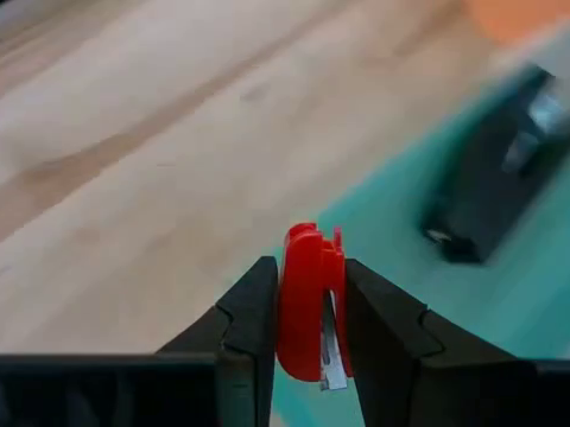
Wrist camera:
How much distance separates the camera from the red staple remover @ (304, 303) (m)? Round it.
0.09
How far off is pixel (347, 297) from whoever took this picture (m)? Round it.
0.09
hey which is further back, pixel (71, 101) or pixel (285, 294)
pixel (71, 101)
